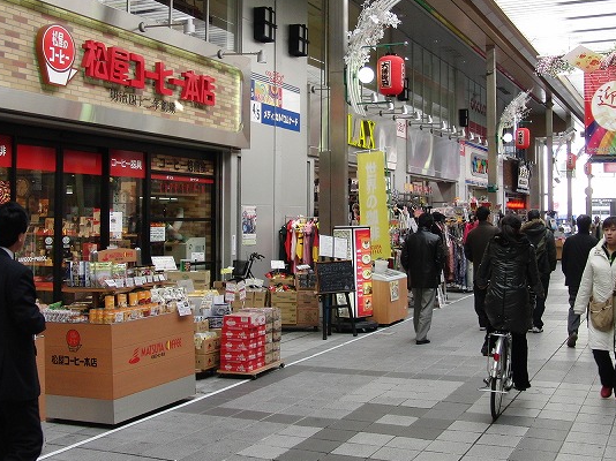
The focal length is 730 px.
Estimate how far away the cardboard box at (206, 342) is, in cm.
770.7
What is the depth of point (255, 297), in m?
10.492
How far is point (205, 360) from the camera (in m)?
7.688
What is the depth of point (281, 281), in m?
11.117
